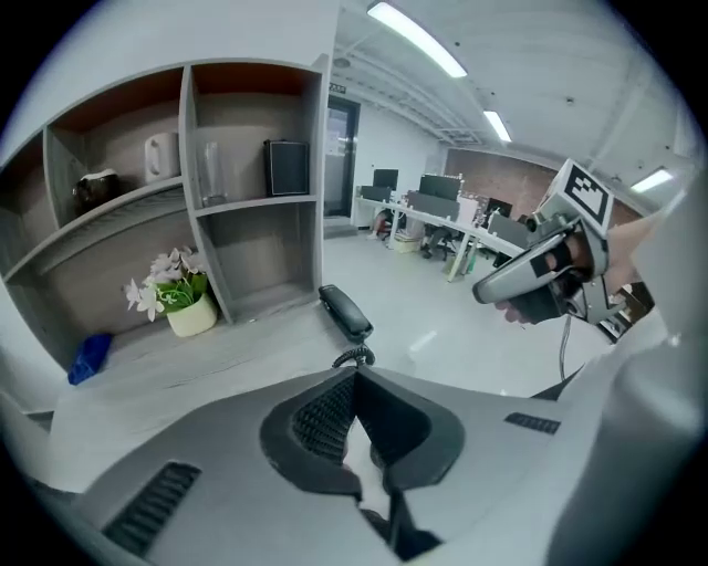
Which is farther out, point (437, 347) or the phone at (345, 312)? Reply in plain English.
The more distant is point (437, 347).
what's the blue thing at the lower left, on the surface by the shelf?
a crumpled blue cloth
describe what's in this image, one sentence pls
A wrist or gripper camera view of an office, with a grey shelf unit on a light surface to the left, desks with monitors in the background, and a hand-held gripper device with a square marker on the right.
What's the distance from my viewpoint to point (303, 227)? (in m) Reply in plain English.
Close to 0.45m.
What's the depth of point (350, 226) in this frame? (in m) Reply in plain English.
It's 3.15m away.
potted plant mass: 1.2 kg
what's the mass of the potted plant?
1.2 kg
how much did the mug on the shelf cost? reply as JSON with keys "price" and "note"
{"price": null, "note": "can't tell the price from a photo"}
